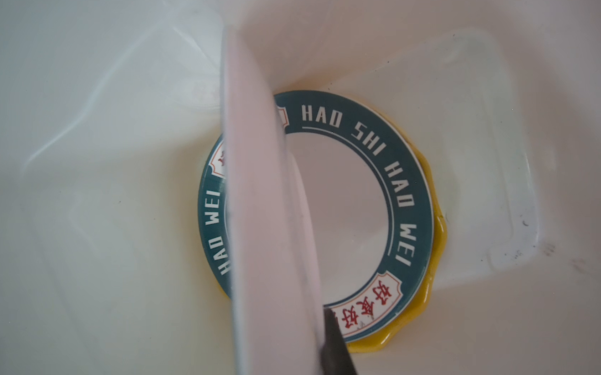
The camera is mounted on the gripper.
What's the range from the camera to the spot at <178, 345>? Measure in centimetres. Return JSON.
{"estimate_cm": 18.6}
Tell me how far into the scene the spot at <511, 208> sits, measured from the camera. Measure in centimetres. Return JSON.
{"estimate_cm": 19.1}
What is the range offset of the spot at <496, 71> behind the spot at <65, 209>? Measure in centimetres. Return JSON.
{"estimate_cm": 2.9}
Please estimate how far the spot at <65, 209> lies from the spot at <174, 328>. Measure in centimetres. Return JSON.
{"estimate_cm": 10.8}
